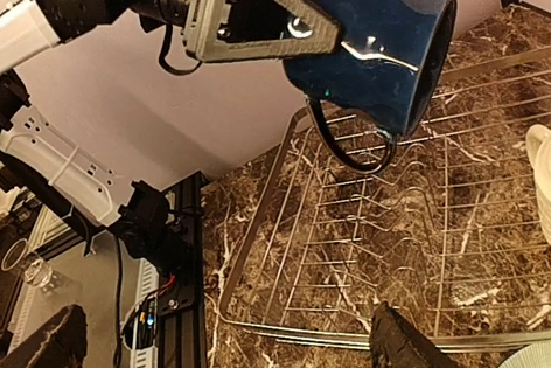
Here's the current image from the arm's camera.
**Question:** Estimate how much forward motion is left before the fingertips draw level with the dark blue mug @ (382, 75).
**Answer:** 12.1 centimeters.

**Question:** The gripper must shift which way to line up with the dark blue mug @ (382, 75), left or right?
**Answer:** I'd say right.

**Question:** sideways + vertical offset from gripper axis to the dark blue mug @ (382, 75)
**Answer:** Move 7.7 centimeters to the right and 3.0 centimeters up.

